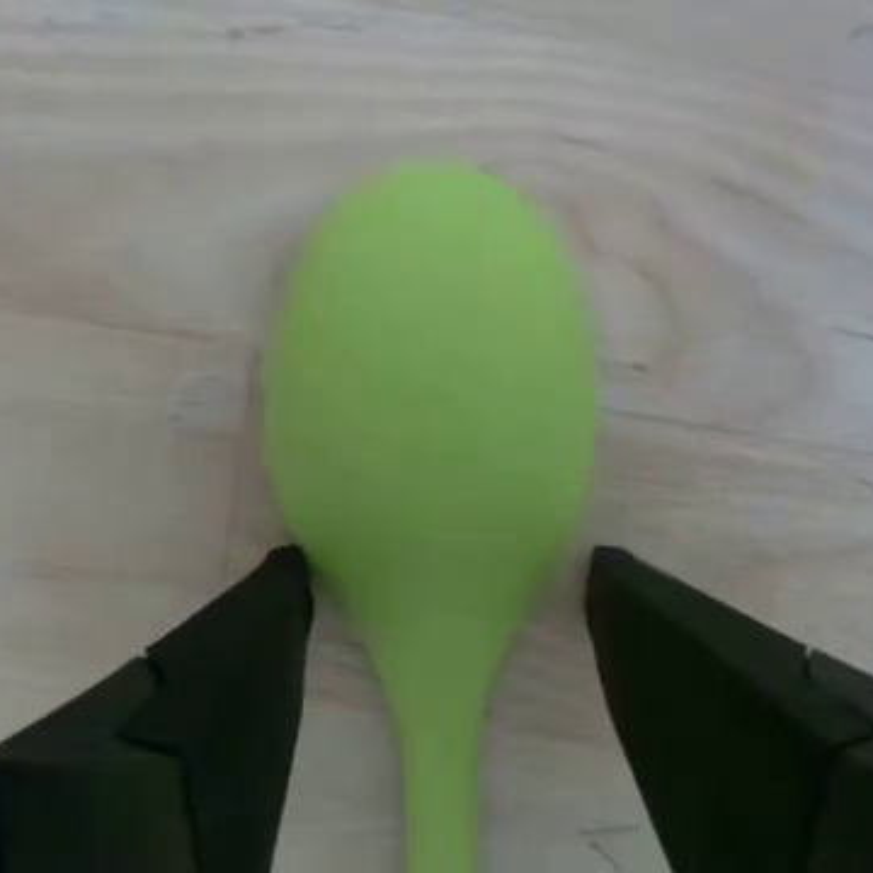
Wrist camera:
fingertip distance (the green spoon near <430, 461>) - 29 mm
